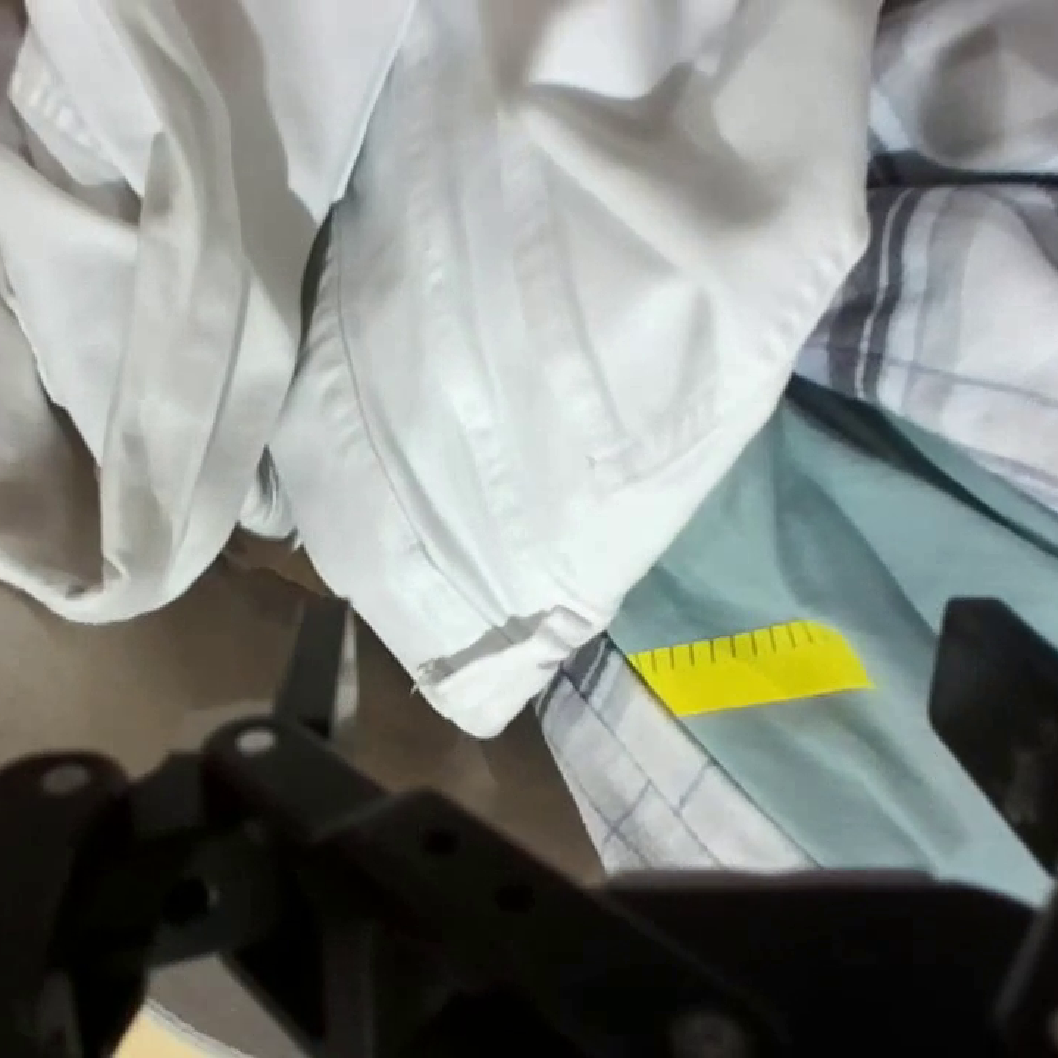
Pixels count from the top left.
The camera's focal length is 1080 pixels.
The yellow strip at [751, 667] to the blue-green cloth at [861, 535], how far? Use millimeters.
44

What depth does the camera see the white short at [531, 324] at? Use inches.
10.0

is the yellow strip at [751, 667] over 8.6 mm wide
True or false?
true

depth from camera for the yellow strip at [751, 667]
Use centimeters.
26.9

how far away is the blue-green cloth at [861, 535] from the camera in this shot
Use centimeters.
24.7

